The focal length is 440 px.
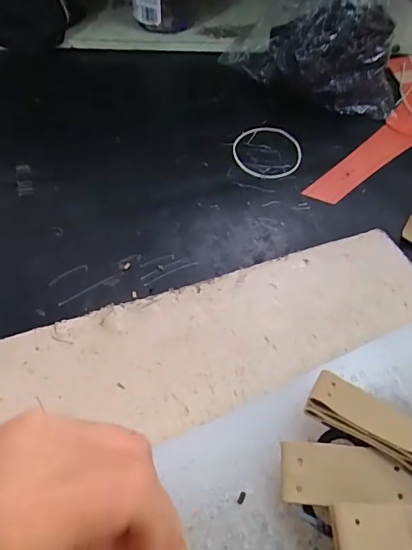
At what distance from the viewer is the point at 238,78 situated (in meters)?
0.498

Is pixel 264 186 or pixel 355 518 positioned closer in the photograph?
pixel 355 518

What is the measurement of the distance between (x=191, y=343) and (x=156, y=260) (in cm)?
9.5

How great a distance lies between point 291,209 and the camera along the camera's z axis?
0.387 m

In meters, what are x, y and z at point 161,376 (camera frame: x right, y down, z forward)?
(-0.027, 0.061, 0.262)

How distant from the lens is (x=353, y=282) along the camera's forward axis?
310mm

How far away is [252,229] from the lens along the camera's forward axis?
1.207ft

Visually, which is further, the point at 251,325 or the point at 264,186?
the point at 264,186

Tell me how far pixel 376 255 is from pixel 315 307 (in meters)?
0.071

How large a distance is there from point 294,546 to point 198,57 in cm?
56.4

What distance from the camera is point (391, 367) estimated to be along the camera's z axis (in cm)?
24.9

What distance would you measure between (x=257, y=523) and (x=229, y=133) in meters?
0.367

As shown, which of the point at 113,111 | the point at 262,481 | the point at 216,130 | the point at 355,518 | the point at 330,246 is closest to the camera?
the point at 355,518

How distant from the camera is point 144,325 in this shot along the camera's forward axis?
0.282 metres

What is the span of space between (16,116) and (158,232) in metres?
0.389

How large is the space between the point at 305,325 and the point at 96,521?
18.6 centimetres

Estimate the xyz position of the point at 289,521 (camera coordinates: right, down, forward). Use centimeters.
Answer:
(3.8, 11.2, 19.8)

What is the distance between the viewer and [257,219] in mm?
377

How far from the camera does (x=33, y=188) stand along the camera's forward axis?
0.394 m

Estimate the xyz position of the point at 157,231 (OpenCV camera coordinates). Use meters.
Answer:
(-0.041, -0.037, 0.370)

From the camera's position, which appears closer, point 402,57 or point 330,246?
point 330,246

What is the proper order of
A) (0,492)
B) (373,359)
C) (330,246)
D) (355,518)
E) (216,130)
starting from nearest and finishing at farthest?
(0,492) → (355,518) → (373,359) → (330,246) → (216,130)

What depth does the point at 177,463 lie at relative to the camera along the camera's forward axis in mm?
214
